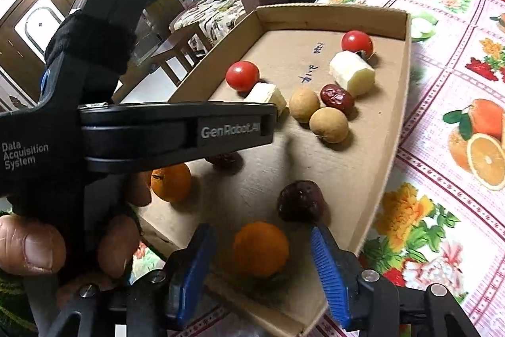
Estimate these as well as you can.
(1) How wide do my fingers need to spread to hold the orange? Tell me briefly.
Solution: I'd say 0.034 metres.
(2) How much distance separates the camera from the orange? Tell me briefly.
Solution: Maybe 0.127 metres.
